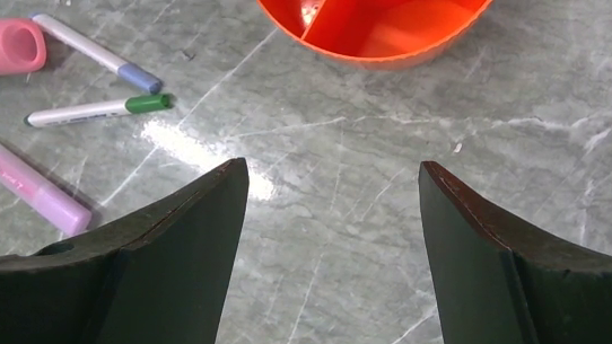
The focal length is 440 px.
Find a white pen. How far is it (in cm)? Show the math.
Position in the image: (128, 71)
Edge pixels: (33, 17), (159, 89)
Span in pixels = √((159 − 33)² + (89 − 17)²) = 145 px
Physical span ≈ 11.9 cm
Depth = focal length × physical span ÷ span in pixels = 440 × 11.9 ÷ 145 = 36.1 cm
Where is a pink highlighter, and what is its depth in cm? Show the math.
Position in the image: (12, 173)
Edge pixels: (21, 197), (38, 174)
Span in pixels = √((38 − 21)² + (197 − 174)²) = 29 px
Physical span ≈ 2.2 cm
Depth = focal length × physical span ÷ span in pixels = 440 × 2.2 ÷ 29 = 33.4 cm
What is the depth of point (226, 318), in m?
0.337
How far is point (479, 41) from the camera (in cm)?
31.0
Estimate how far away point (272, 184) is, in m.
0.332
